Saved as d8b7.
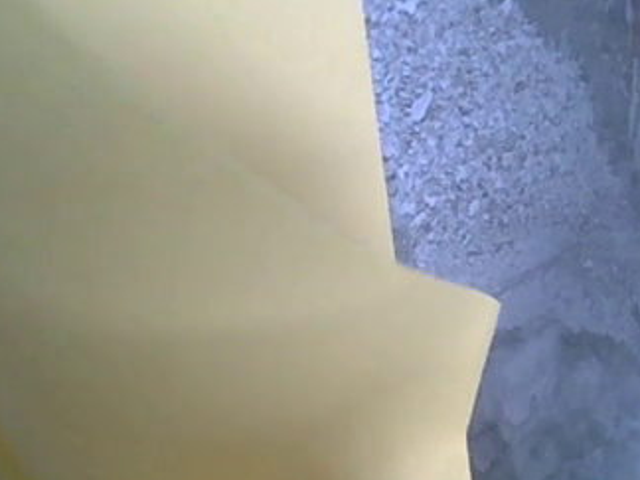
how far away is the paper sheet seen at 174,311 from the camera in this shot That's 2.6 inches.
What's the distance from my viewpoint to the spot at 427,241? It's about 4.4 inches away.
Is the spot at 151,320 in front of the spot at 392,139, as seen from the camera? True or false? true
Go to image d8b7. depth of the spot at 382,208 Close to 4.0 inches.
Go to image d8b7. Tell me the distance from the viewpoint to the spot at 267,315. Around 2.9 inches.
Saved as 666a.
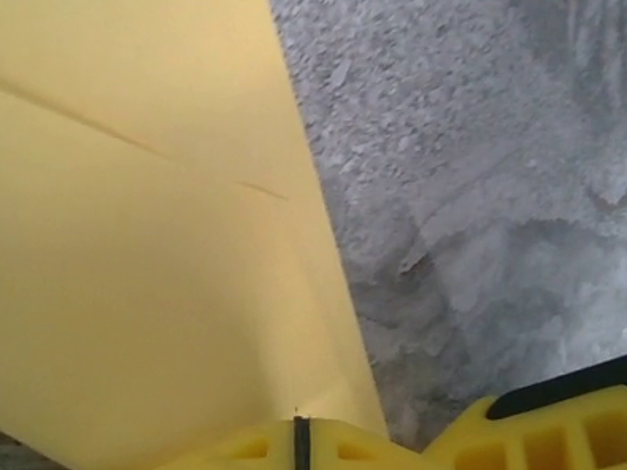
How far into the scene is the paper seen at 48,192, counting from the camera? It's 2.8 inches away.
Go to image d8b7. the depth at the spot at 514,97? Somewhere near 5.1 inches.
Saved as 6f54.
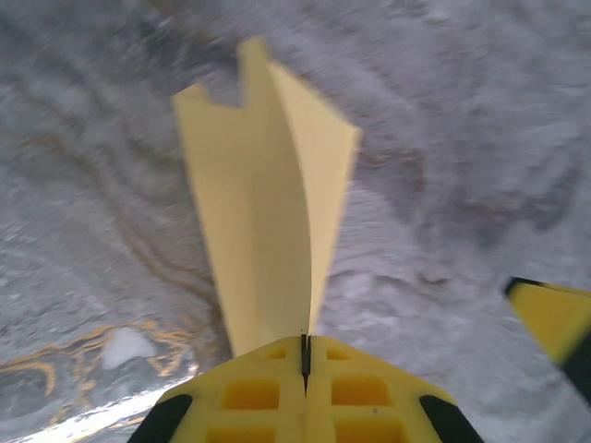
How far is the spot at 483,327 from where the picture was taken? The depth is 12.3 inches.
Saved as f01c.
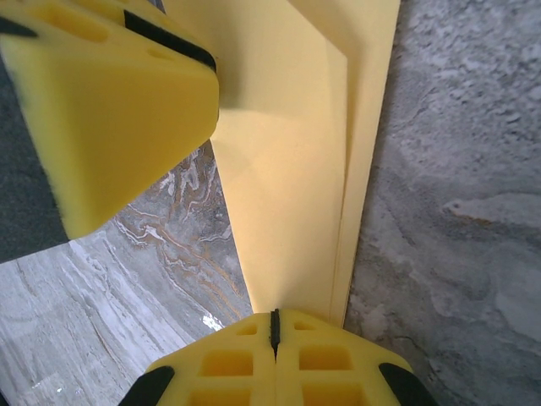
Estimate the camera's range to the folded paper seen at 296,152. Somewhere near 3.1 inches.
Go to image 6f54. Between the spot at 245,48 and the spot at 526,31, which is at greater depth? The spot at 526,31 is deeper.
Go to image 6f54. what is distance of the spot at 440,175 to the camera It's about 10.3 inches away.
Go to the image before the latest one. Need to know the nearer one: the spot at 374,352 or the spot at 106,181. The spot at 106,181 is in front.
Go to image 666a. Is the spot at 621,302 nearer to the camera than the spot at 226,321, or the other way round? the spot at 226,321
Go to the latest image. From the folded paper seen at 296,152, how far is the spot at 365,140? They're about 0.7 inches apart.
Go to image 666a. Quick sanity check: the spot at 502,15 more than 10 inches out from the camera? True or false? false
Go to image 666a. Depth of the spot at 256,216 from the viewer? It's about 3.7 inches away.
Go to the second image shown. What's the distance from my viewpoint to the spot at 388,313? Roughly 4.7 inches from the viewpoint.
